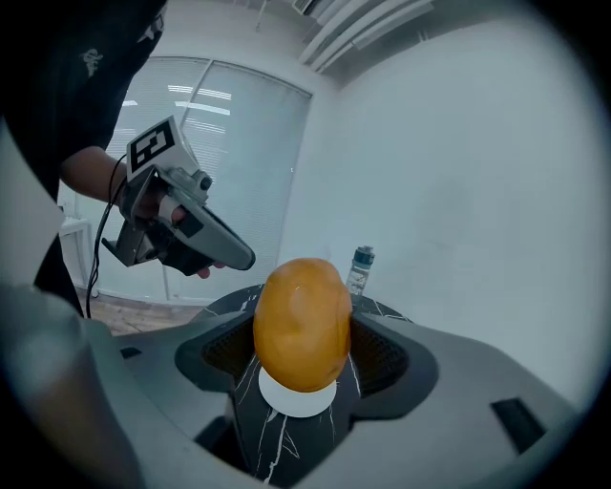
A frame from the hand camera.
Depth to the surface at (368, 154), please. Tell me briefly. Around 0.815 m.
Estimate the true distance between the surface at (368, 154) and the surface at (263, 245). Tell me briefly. Straight line: 1.168 m.
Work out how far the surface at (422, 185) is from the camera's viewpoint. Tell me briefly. That's 0.569 m.
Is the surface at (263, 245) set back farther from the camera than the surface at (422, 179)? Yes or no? yes
